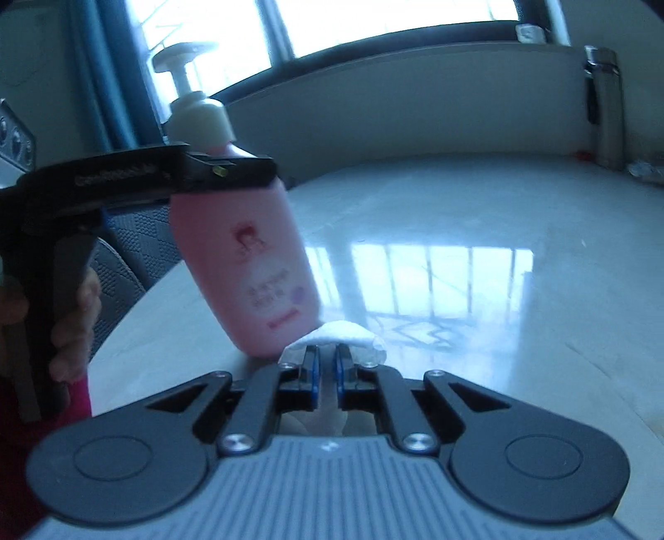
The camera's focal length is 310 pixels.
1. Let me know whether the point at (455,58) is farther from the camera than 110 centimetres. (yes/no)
No
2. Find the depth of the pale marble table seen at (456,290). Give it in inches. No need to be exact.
12 inches
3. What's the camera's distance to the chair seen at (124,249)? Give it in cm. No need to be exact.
65 centimetres
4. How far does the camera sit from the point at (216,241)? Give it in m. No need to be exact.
0.19 metres
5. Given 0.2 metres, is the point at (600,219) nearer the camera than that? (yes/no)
No
